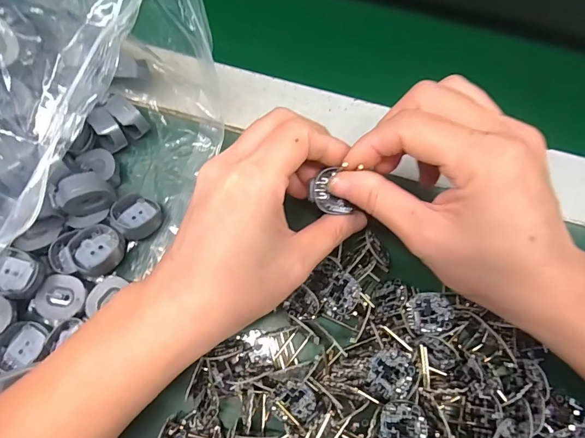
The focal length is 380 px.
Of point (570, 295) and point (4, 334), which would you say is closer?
point (570, 295)

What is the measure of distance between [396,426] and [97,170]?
22.6 centimetres

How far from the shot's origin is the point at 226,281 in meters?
0.164

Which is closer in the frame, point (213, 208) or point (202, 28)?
point (213, 208)

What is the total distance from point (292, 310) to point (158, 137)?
14.8 centimetres

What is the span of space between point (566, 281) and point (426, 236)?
6.1 centimetres

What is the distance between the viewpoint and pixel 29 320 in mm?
223

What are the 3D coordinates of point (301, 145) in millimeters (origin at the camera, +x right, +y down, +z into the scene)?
(4, -33, 171)

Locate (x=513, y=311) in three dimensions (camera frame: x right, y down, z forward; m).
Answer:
(0.099, 0.042, 0.171)

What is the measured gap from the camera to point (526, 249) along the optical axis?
0.152 m

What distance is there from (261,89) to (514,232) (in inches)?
7.45

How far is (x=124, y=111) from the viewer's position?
0.793 ft

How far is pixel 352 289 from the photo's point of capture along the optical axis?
0.206 meters

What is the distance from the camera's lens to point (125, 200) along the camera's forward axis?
0.236 meters

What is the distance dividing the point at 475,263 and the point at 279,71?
1.840ft

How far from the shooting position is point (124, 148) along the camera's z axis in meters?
0.260

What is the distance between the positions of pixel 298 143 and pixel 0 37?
0.125m

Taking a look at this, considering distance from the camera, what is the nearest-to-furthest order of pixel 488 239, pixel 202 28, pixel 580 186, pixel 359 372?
pixel 488 239 → pixel 359 372 → pixel 202 28 → pixel 580 186

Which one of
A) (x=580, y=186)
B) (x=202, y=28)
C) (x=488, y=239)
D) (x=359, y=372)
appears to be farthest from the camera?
(x=580, y=186)

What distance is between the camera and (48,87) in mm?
164

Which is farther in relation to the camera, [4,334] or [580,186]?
[580,186]

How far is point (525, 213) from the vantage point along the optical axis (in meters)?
0.148

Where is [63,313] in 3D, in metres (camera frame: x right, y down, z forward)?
(-0.130, 0.054, 0.217)
